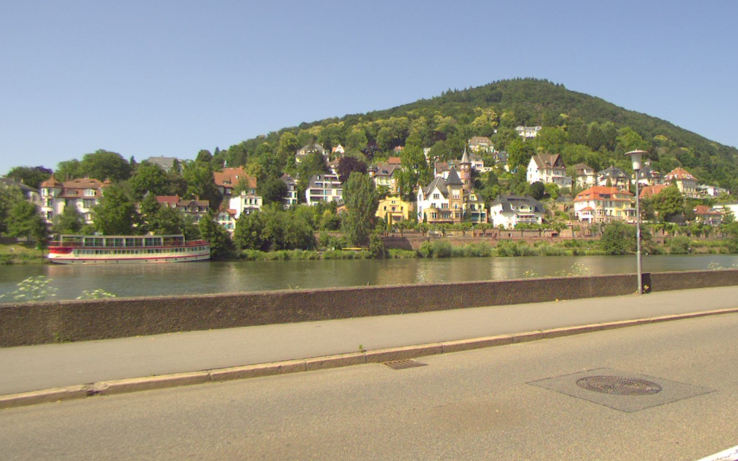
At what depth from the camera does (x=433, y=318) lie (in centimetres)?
981

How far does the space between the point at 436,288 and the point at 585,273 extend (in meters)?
4.94

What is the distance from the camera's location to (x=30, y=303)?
799 centimetres

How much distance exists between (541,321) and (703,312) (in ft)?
14.8

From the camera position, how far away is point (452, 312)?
1070 centimetres

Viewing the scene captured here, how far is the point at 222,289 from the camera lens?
958cm

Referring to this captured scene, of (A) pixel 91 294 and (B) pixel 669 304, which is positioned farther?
(B) pixel 669 304

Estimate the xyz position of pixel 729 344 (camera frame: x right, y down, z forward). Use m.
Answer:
(5.19, 1.58, 7.18)

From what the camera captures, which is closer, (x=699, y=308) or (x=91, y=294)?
(x=91, y=294)

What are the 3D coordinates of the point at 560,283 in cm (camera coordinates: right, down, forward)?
(500, 133, 1328)

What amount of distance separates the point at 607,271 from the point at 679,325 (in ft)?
16.2

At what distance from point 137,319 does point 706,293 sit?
13.9 meters

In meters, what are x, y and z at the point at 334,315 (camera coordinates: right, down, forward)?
(-0.64, 1.59, 10.11)

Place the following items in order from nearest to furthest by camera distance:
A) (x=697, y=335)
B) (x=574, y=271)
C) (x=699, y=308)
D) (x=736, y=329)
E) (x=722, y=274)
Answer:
(x=697, y=335) → (x=736, y=329) → (x=699, y=308) → (x=574, y=271) → (x=722, y=274)

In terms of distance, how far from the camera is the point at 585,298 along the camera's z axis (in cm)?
1246

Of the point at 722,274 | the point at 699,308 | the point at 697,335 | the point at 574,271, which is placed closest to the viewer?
the point at 697,335

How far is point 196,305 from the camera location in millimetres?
9044

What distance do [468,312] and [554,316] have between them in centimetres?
169

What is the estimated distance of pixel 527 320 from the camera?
9.41 meters

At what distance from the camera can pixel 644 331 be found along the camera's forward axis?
28.7 ft

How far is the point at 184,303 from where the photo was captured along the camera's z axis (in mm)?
8931

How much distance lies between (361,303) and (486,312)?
2.55 meters

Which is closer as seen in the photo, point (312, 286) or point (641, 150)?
point (312, 286)
